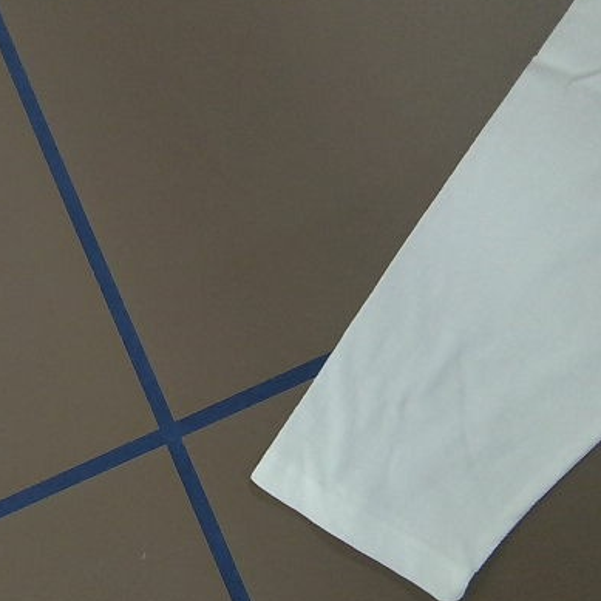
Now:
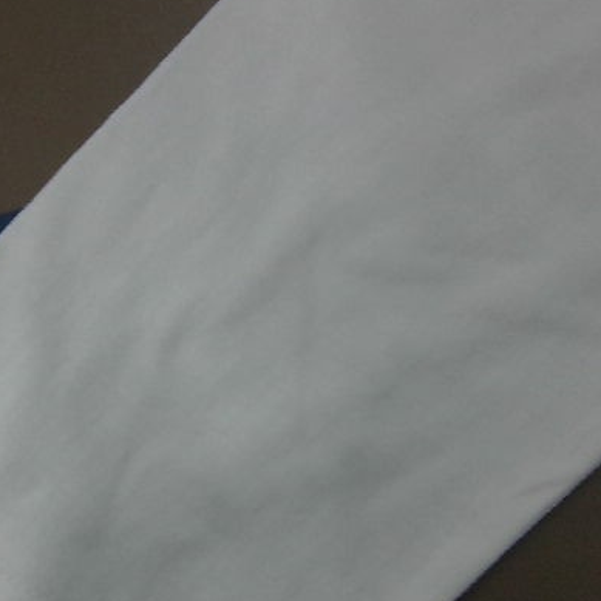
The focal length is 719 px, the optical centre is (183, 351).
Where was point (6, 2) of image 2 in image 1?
[309, 259]
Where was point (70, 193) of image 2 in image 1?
[351, 344]
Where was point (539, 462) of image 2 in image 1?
[574, 440]
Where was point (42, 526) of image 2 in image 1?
[361, 483]
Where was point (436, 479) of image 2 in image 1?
[526, 451]
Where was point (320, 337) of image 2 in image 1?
[469, 395]
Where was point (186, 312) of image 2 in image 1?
[408, 390]
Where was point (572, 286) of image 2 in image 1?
[587, 358]
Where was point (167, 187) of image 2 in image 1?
[393, 335]
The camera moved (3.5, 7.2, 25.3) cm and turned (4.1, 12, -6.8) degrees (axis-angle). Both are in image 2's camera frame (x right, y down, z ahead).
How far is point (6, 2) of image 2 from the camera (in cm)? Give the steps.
Match in image 1: (309, 259)
Lens distortion: small
Corrected for the turn = (309, 259) rotated by (-4.1, -12, 6.8) degrees = (164, 318)
Parallax in y = 318 - 2 = 316 px
Pixels from centre = 318 - 351 = -33 px
Depth = (focal length · move down - pixels from centre · move ahead) / parallax = (719 · 7.2 - (-33) · 25.3) / 316 = (5176.8 - (-834.9)) / 316 = 6011.7 / 316 = 19.0 cm
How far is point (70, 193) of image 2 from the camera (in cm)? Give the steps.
Match in image 1: (351, 344)
Lens distortion: small
Corrected for the turn = (351, 344) rotated by (-4.1, -12, 6.8) degrees = (195, 406)
Parallax in y = 406 - 193 = 213 px
Pixels from centre = 406 - 351 = 55 px
Depth = (focal length · move down - pixels from centre · move ahead) / parallax = (719 · 7.2 - 55 · 25.3) / 213 = (5176.8 - 1391.5) / 213 = 3785.3 / 213 = 17.8 cm
